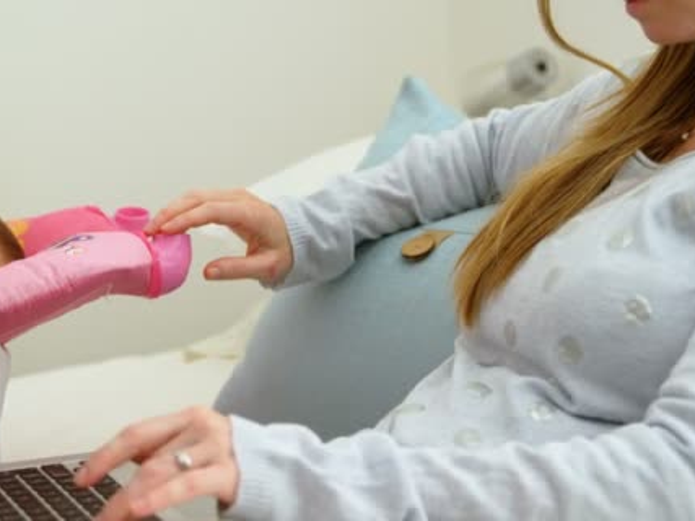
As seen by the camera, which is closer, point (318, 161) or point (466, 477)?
point (466, 477)

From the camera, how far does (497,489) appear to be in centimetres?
68

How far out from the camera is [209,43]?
2001 millimetres

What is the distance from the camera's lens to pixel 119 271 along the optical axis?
1087 millimetres

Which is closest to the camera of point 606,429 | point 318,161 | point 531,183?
point 606,429

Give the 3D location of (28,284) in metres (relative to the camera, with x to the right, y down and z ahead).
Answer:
(-0.25, 0.02, 1.06)

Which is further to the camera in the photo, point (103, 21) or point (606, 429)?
point (103, 21)

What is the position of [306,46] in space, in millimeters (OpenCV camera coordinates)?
(-61, -320, 2068)

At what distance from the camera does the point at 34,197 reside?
6.28 ft

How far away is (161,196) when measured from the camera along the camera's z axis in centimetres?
201

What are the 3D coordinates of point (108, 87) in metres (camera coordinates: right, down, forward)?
(-0.34, -0.24, 1.94)

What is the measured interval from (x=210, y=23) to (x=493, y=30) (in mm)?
413

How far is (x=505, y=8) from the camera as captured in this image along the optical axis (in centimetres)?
200

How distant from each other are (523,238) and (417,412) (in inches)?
5.7

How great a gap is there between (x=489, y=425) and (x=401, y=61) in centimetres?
133

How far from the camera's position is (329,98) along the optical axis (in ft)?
6.89

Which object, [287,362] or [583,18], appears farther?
[583,18]

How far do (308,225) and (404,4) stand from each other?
3.40 ft

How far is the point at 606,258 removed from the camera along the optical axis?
0.85m

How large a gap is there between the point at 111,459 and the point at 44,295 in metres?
0.44

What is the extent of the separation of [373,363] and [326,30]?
105 centimetres

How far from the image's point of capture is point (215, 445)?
2.12 ft

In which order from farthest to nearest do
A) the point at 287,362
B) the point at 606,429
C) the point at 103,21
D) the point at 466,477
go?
the point at 103,21 > the point at 287,362 > the point at 606,429 > the point at 466,477
